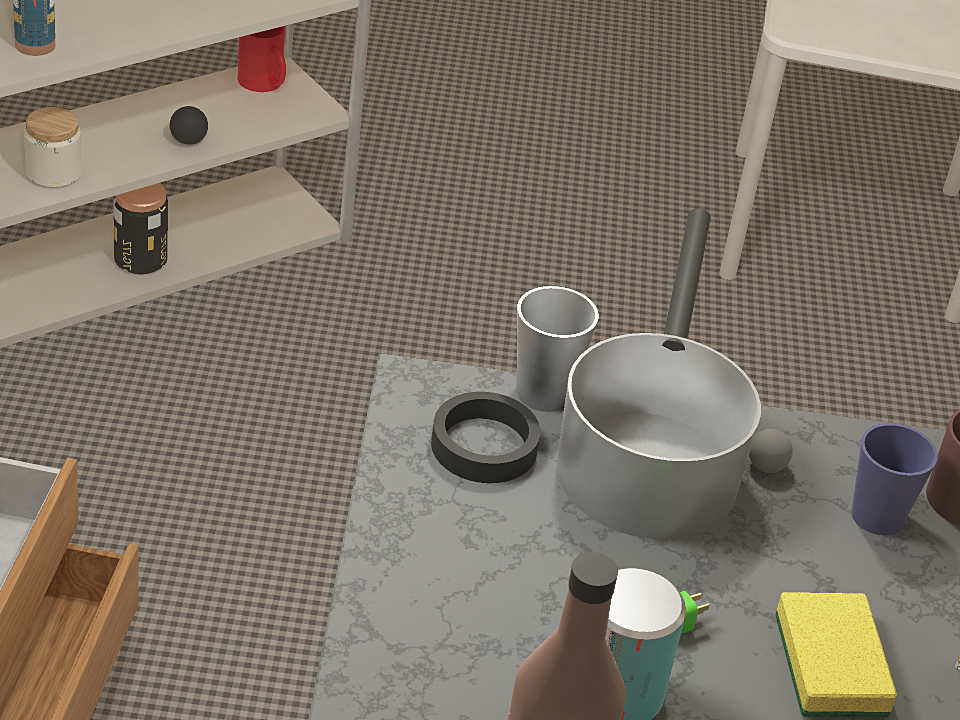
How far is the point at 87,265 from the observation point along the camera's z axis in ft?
10.46

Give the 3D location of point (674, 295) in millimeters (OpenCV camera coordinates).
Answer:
(179, -59, 1859)

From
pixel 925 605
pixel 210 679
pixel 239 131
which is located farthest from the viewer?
pixel 239 131

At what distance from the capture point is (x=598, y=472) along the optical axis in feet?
5.67

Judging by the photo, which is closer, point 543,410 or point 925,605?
point 925,605

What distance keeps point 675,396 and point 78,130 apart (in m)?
1.38

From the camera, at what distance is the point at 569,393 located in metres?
1.74

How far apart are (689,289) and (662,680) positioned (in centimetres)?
43.6

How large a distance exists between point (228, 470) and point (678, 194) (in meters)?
1.07

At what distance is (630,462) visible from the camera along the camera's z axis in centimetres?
170.2

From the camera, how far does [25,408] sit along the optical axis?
2.94 metres

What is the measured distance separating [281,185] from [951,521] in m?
1.83

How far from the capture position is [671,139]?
3.68m

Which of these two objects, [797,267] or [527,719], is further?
[797,267]

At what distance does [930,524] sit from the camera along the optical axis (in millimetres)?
1806

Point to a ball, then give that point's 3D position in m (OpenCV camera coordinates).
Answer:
(771, 451), at (0.262, 0.082, 1.809)

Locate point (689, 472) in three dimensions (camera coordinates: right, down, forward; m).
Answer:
(0.177, 0.095, 1.703)

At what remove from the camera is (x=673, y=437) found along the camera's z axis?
185.3cm
